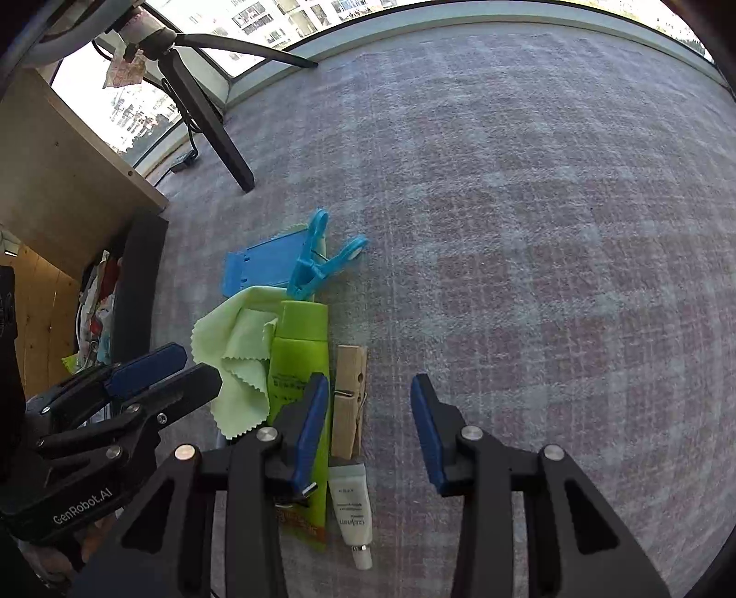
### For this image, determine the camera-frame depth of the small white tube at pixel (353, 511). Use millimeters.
125 mm

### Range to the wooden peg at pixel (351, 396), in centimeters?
13.4 cm

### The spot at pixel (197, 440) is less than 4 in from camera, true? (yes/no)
no

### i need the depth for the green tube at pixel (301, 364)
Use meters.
0.136 m

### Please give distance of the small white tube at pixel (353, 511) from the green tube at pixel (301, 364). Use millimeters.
87 mm

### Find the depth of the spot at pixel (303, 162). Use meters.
0.196 m

